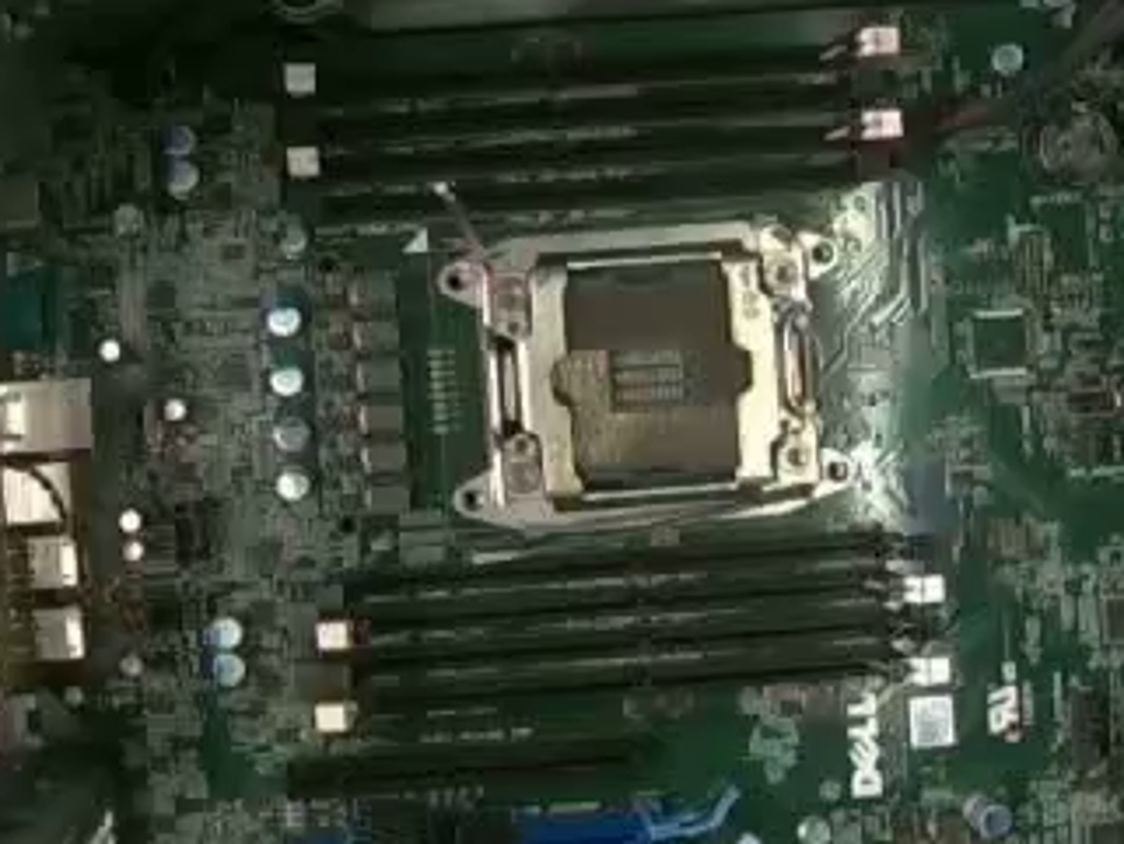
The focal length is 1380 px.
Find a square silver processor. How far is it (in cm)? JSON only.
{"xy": [656, 344], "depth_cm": 35.3}
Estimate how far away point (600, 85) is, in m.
0.353
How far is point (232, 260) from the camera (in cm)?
35.5
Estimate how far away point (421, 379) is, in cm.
35.5
